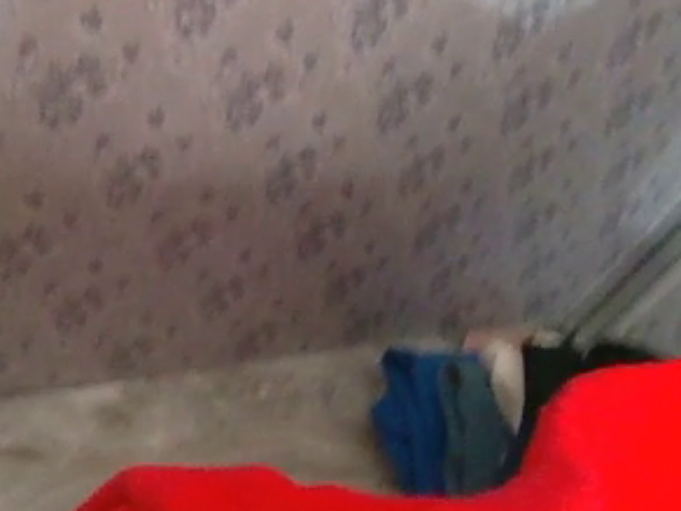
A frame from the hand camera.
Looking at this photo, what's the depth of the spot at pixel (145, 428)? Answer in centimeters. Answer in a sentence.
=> The distance between the lens and the spot at pixel (145, 428) is 70.0 cm.
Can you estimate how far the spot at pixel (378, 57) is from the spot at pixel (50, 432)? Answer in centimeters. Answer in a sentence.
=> Between the spot at pixel (50, 432) and the spot at pixel (378, 57), the distance is 35.8 cm.
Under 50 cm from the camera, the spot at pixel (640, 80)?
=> No
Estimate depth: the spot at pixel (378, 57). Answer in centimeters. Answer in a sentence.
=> The camera is separated from the spot at pixel (378, 57) by 56.3 cm.
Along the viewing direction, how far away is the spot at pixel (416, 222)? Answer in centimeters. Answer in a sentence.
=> The range from the camera to the spot at pixel (416, 222) is 73.6 cm.
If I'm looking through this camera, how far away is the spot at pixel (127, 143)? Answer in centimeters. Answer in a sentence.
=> The camera sees the spot at pixel (127, 143) at a depth of 51.6 cm.
